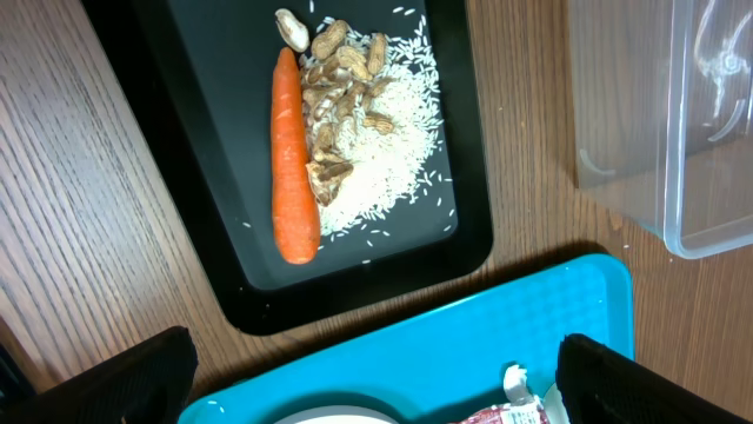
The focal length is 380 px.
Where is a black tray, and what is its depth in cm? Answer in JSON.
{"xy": [192, 48], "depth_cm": 22.5}
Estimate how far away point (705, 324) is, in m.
0.405
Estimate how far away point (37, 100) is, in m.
0.220
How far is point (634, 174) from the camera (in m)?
0.236
